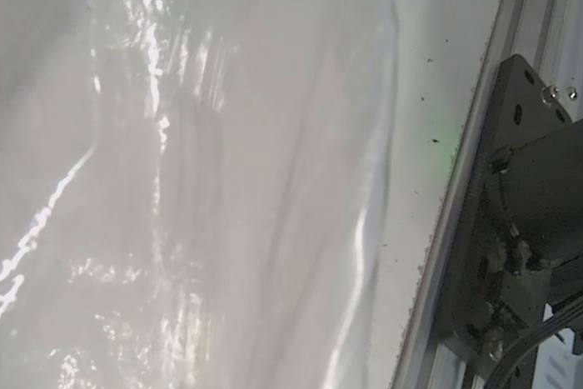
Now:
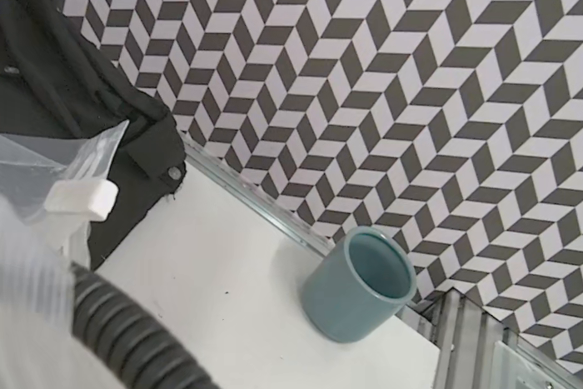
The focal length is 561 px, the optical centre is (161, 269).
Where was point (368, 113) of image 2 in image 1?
out of view
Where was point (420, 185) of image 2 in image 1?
out of view
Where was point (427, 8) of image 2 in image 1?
out of view
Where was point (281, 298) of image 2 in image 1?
out of view
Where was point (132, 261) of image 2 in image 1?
out of view
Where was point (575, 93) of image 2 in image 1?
out of view
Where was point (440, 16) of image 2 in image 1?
out of view
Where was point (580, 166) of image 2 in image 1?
out of view
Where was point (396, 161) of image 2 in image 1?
out of view
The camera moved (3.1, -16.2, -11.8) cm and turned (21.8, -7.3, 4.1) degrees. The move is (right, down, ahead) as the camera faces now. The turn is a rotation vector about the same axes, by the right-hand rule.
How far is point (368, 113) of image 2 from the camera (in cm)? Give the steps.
Match in image 1: out of view, so can't triangulate
Estimated depth ≈ 52.6 cm
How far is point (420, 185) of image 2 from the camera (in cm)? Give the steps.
Match in image 1: out of view, so can't triangulate
Estimated depth ≈ 54.7 cm
